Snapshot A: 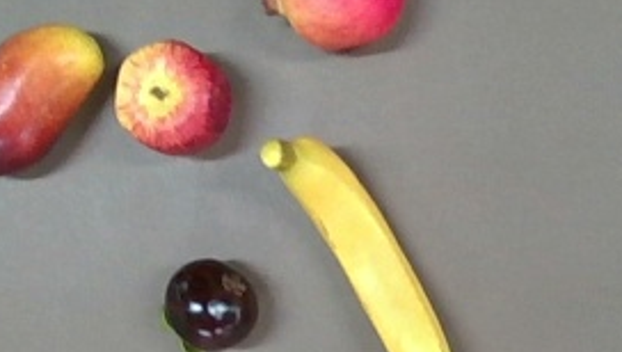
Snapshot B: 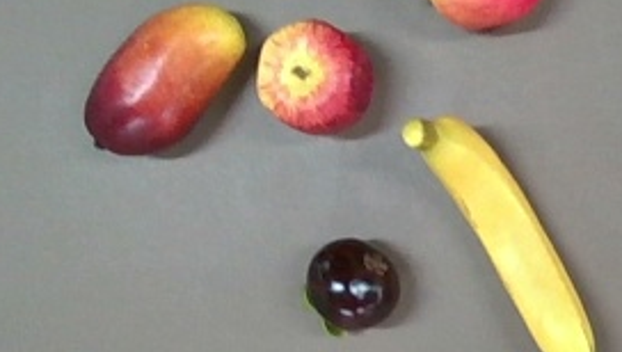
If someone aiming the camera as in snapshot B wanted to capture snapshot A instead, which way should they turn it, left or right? Right
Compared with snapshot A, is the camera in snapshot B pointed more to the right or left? Left
